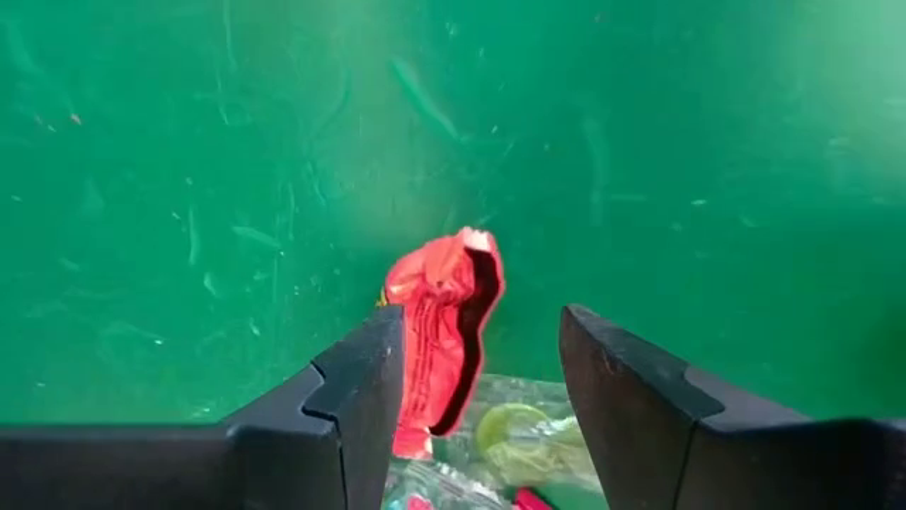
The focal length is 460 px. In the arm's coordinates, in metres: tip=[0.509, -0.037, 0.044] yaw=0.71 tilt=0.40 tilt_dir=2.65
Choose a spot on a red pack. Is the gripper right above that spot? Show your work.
Red pack: pixel (445, 281)
Going straight down, the gripper lands at: (503, 309)
Offset right in the picture ~ -0.016 m
Offset up in the picture ~ 0.011 m
Picture right, in the arm's axes = (cos(yaw), sin(yaw)) = (cos(0.71), sin(0.71)) = (0.758, 0.652)
Picture up, in the arm's axes = (-sin(yaw), cos(yaw)) = (-0.652, 0.758)
Move = offset right * picture right + offset up * picture up = -0.016 * (0.758, 0.652) + 0.011 * (-0.652, 0.758) = (-0.019, -0.002) m
New position = tip + move = (0.509, -0.037) + (-0.019, -0.002) = (0.490, -0.039) m
Distance to move = sqrt((-0.019)**2 + (-0.002)**2) = 0.019 m
Lined up (within 0.02 m)? 0.019 < 0.02, so yes
